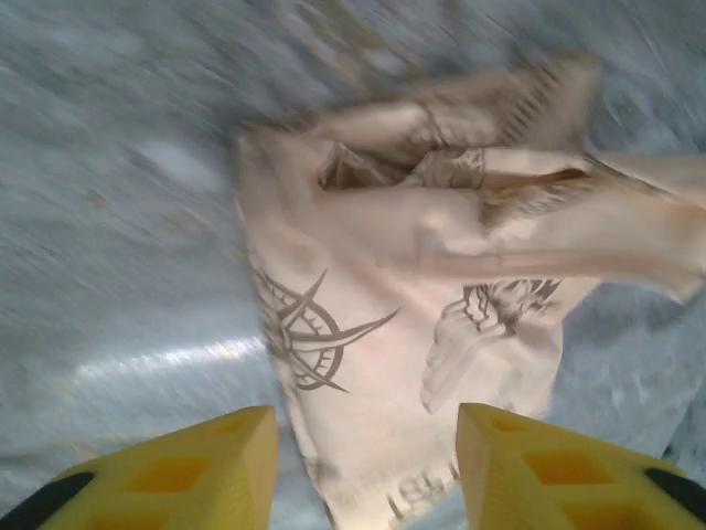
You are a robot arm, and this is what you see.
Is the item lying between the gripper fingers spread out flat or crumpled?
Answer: Crumpled and loosely folded
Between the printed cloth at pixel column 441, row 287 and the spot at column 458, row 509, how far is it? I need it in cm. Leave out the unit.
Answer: 30.8
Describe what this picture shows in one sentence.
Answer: A rumpled pale pinkish-beige cloth with dark printed designs lies on a grey marbled surface, with two yellow gripper fingers at the bottom edge.
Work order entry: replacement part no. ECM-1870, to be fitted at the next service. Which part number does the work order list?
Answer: ECM-1870
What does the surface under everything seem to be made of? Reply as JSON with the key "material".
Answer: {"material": "marble or marble-look stone"}
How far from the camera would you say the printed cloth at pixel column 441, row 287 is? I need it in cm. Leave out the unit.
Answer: 19.7
